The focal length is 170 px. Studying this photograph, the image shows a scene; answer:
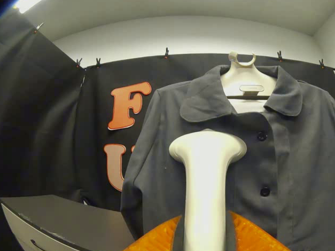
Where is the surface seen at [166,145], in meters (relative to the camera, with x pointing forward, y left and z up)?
(0.286, 0.001, -0.038)

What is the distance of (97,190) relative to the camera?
0.98 m

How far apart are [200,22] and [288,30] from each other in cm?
105.6

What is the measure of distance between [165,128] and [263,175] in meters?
0.18

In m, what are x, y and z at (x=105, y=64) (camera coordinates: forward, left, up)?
(1.286, 0.523, 0.573)

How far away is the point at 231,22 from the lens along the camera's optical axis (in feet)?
4.91

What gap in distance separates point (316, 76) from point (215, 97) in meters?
1.14

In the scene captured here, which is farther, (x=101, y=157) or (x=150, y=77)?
(x=150, y=77)

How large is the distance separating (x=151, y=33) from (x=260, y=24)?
120.3 cm

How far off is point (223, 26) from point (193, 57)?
78.1 cm

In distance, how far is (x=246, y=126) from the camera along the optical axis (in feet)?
0.84

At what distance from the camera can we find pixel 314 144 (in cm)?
22.3

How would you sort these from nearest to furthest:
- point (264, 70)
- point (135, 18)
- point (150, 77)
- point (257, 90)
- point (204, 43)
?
point (257, 90) < point (264, 70) < point (150, 77) < point (204, 43) < point (135, 18)

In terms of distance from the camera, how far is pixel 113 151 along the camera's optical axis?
39.50 inches

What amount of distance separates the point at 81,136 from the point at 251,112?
3.595 ft

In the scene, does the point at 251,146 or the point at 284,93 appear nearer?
the point at 251,146

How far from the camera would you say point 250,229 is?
0.09m

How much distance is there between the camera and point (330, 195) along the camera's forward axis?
174 mm

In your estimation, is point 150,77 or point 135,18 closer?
point 150,77

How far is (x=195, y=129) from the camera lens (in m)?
0.29

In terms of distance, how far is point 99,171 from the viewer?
3.317 feet

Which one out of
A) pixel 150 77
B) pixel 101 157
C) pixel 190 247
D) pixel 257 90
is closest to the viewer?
pixel 190 247

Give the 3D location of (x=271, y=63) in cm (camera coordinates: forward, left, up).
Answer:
(95.7, -66.6, 51.1)
